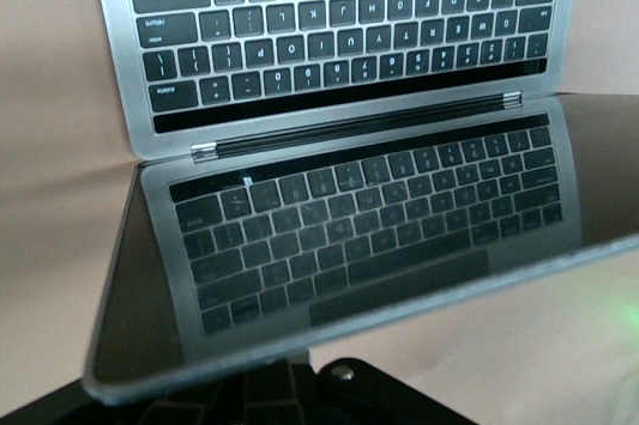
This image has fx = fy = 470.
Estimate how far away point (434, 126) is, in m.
0.30
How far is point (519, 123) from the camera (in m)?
0.29
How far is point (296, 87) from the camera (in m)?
0.29
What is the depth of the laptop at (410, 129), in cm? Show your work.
Physical span: about 25.4 cm
Endpoints: (128, 129), (565, 129)
Span in the image = 565 - 128 = 437 px
Depth = focal length * physical span / span in the image = 470 * 25.4 / 437 = 27.3 cm
